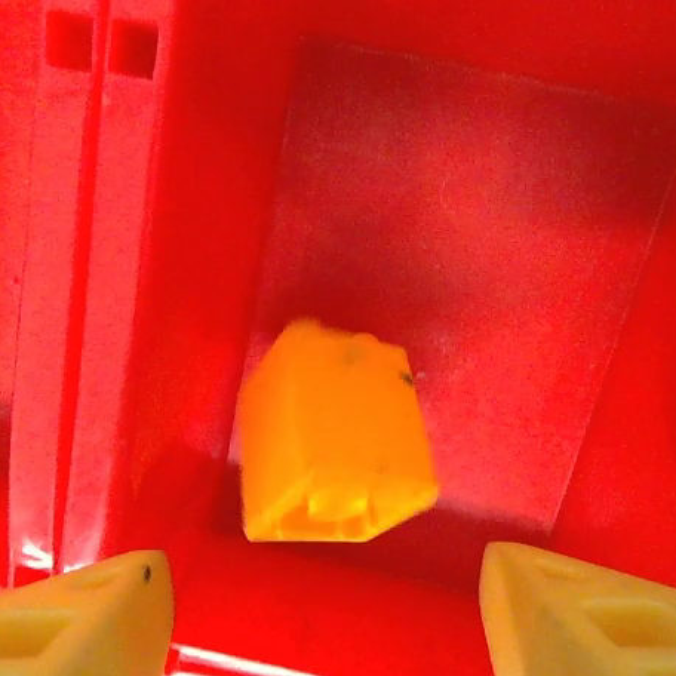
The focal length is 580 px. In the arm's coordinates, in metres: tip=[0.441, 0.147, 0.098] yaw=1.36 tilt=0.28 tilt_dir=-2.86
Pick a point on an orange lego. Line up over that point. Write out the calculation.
Orange lego: at (334, 438)
Where the gripper would land: (340, 515)
Gap right in the image ≈ -0.001 m
Gap up in the image ≈ 0.014 m
Image right, in the arm's axes = (cos(yaw), sin(yaw)) = (cos(1.36), sin(1.36)) = (0.209, 0.978)
Image up, in the arm's axes = (-sin(yaw), cos(yaw)) = (-0.978, 0.209)
Move = gap right · image right + gap up · image up = -0.001 · (0.209, 0.978) + 0.014 · (-0.978, 0.209) = (-0.014, 0.002) m
Target = tip + move = (0.441, 0.147) + (-0.014, 0.002) = (0.427, 0.149) m
Distance to move = √((-0.014)² + 0.002²) = 0.014 m
Lined up already (within 0.02 m)? 0.014 < 0.02, so yes
